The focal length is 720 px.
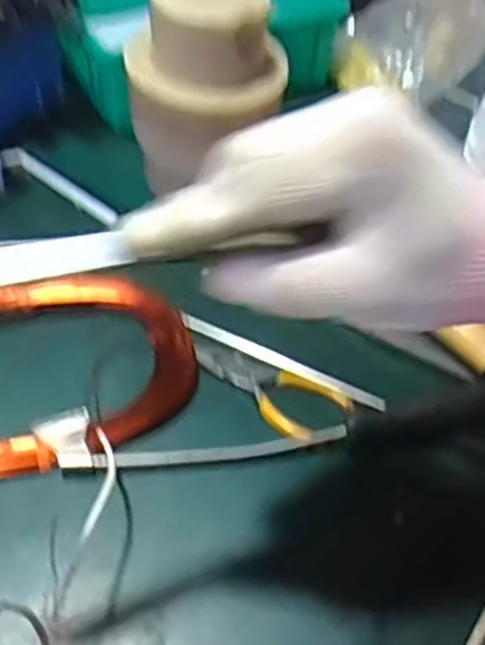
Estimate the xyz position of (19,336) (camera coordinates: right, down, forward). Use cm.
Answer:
(-14.6, 1.0, 47.7)

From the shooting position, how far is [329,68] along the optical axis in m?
0.732

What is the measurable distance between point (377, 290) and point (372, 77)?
511mm

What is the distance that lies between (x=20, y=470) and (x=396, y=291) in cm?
27.7

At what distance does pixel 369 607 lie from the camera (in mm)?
392

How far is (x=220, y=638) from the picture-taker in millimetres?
367

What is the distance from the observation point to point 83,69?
64.4cm

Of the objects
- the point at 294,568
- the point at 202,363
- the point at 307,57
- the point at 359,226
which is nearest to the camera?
the point at 359,226

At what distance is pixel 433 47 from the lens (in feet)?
2.422

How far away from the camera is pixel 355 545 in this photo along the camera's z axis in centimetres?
40.9

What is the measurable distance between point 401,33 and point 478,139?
0.511ft

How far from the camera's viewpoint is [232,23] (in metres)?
0.480

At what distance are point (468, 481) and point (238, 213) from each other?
11.42 inches

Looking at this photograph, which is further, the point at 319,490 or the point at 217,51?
the point at 217,51

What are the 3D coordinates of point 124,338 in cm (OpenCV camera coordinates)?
(-7.8, 1.1, 48.3)

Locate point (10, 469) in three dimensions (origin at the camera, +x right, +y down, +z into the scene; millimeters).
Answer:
(-139, 88, 427)

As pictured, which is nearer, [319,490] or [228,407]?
[319,490]

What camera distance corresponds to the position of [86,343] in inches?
18.68

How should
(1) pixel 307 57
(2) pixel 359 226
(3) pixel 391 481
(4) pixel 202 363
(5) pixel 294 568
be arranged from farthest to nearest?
1. (1) pixel 307 57
2. (4) pixel 202 363
3. (3) pixel 391 481
4. (5) pixel 294 568
5. (2) pixel 359 226

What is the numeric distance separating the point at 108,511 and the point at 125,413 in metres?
0.074

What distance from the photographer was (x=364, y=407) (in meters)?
0.473

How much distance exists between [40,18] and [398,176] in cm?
41.9

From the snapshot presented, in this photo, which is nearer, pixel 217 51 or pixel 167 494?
pixel 167 494
